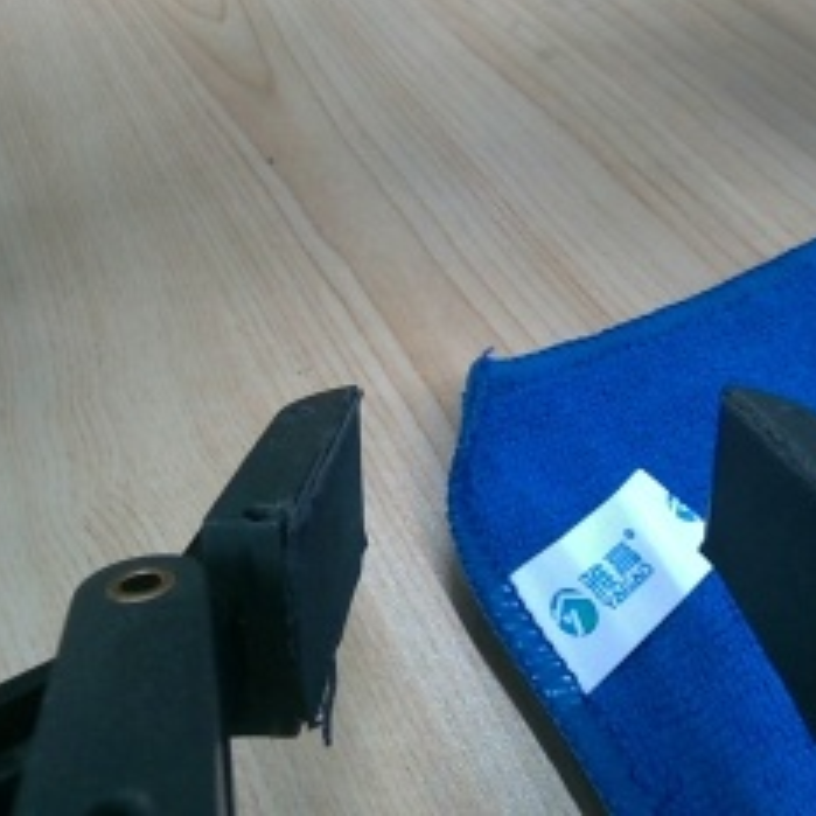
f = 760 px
(1) How far does the small white label extend at its longest? Measure in centimeters. Number only.
Solution: 3.4
(2) Does the small white label measure wider than 0.9 cm across? (Y/N)
Solution: Y
